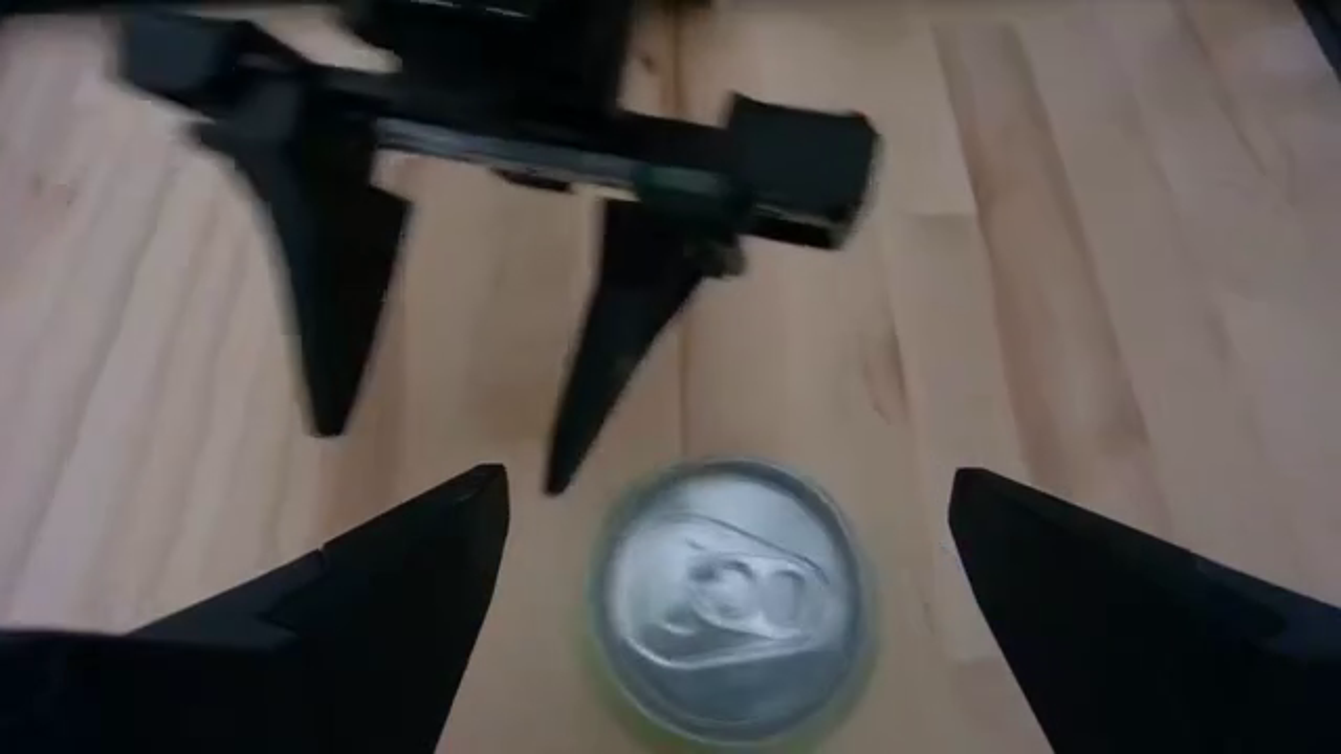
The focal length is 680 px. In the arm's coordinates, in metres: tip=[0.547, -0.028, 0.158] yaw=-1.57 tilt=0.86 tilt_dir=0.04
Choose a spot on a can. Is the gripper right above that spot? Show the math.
Can: pixel (732, 597)
Where the gripper would land: (727, 638)
Offset right in the picture ≈ 0.002 m
Offset up in the picture ≈ 0.013 m
Picture right, in the arm's axes = (cos(yaw), sin(yaw)) = (cos(-1.57), sin(-1.57)) = (0.001, -1.000)
Picture up, in the arm's axes = (-sin(yaw), cos(yaw)) = (1.000, 0.001)
Move = offset right × picture right + offset up × picture up = 0.002 × (0.001, -1.000) + 0.013 × (1.000, 0.001) = (0.013, -0.002) m
Target = tip + move = (0.547, -0.028) + (0.013, -0.002) = (0.560, -0.030) m
Length of the move = √(0.013² + (-0.002)²) = 0.013 m
Lined up (within 0.02 m)? 0.013 < 0.02, so yes
